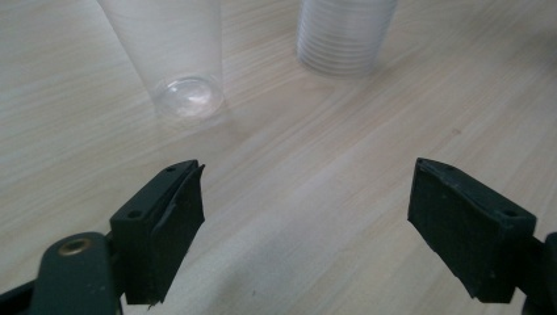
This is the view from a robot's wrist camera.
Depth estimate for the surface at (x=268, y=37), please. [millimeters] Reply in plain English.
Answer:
The distance between the lens and the surface at (x=268, y=37) is 260mm.
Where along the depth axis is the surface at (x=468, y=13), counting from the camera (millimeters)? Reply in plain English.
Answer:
Seen from the camera, the surface at (x=468, y=13) lies at a depth of 311mm.
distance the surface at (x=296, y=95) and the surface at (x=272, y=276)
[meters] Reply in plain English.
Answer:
The surface at (x=296, y=95) and the surface at (x=272, y=276) sit about 0.132m from each other.
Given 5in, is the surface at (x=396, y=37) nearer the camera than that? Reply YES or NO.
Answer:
NO.
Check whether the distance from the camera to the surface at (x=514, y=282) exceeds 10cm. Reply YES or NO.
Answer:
NO.
